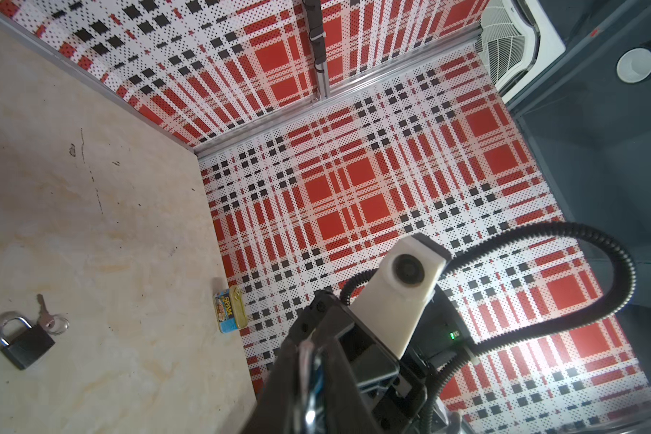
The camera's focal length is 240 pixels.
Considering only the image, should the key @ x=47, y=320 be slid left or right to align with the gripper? Right.
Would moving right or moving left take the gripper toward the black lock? Left.
